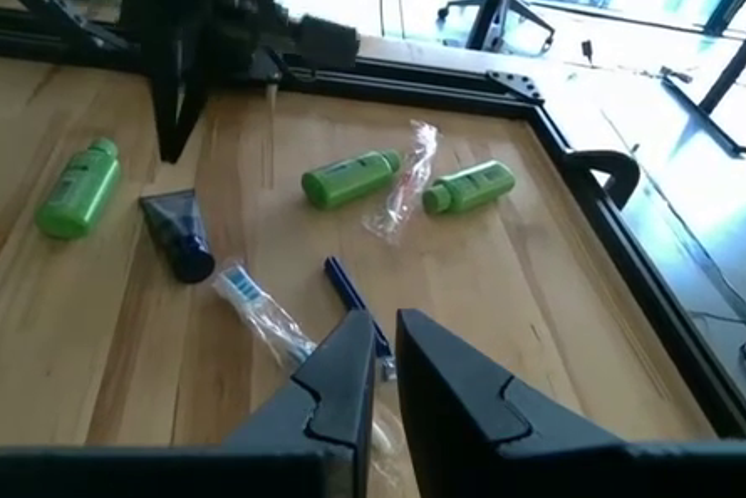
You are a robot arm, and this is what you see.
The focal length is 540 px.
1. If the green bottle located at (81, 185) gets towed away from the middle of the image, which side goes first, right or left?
left
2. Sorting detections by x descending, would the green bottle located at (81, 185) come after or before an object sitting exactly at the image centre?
after
